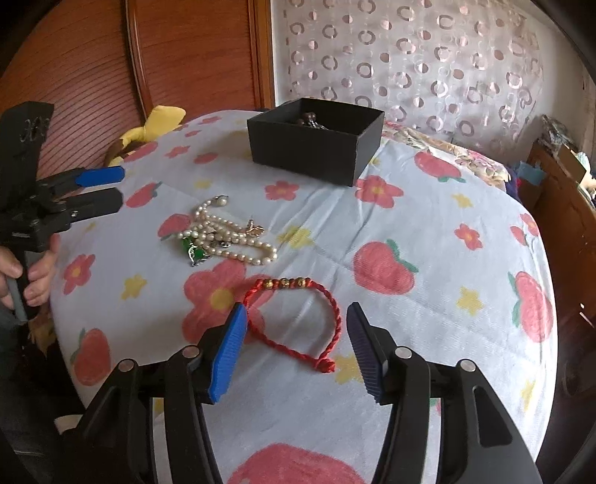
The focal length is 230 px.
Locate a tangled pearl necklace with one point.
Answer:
(227, 234)

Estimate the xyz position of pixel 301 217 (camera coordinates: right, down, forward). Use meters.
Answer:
(0.004, -0.029, 0.196)

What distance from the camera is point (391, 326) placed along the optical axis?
13.1cm

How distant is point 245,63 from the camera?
0.918m

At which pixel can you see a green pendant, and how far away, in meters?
(194,253), 0.166 meters

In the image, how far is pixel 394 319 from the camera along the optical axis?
13.3 cm

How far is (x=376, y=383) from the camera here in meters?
0.068

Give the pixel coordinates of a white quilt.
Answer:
(428, 208)

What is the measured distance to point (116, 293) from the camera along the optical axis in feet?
0.478

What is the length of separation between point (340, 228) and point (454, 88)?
6.511 feet

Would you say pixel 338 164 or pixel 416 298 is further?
pixel 338 164

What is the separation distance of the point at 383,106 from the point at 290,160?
1938 mm

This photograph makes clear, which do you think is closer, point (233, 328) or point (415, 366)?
point (415, 366)

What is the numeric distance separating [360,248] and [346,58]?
2.085 metres

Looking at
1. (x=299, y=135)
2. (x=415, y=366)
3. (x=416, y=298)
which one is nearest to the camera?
(x=415, y=366)

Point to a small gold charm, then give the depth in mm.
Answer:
(255, 229), 183 mm

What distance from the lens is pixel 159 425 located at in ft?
0.286

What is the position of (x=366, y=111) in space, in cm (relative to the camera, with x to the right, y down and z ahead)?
(9.3, -18.5, 25.3)

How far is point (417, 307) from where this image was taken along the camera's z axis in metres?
0.138

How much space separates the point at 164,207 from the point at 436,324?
268 millimetres

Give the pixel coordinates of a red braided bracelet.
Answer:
(298, 317)

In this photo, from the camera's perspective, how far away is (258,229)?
18.3 cm
